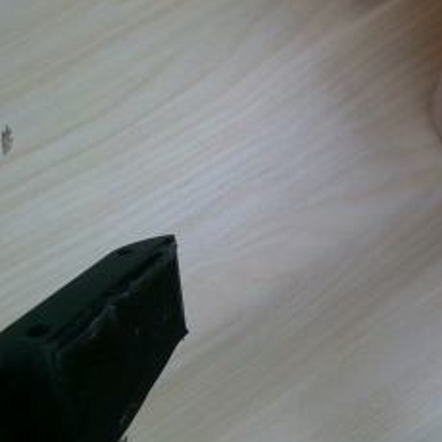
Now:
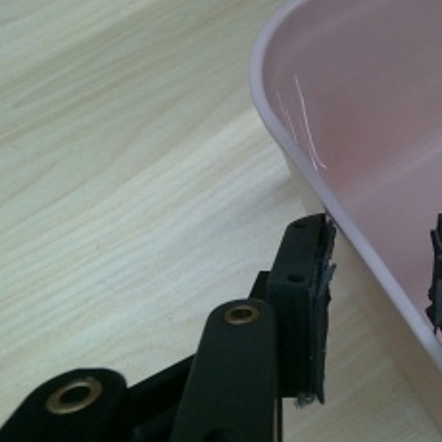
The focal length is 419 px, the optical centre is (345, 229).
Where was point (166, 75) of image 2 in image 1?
out of view
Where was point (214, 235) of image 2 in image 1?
[338, 124]
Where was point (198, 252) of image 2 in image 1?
[325, 140]
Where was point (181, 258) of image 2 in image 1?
[309, 146]
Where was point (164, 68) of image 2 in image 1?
out of view
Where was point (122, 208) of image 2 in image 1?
[245, 100]
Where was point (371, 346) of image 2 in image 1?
out of view
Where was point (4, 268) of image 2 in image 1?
[138, 157]
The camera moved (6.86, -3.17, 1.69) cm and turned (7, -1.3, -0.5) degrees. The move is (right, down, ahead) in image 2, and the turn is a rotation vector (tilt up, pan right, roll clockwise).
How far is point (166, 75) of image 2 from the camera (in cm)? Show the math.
Same point in image 1: out of view, so can't triangulate
Depth ≈ 24.2 cm
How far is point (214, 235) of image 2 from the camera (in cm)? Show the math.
Same point in image 1: (338, 124)
Lens distortion: small
Without the rotation = (338, 124) rotated by (-7, 1.3, 0.5) degrees = (348, 177)
Shift in x = 348 - 214 = 134 px
Pixels from centre = 348 - 345 = 3 px
Depth = (focal length * move right - pixels from centre * move ahead) / shift = (419 * 6.86 - 3 * 1.69) / 134 = (2874.34 - 5.07) / 134 = 2869.27 / 134 = 21.4 cm
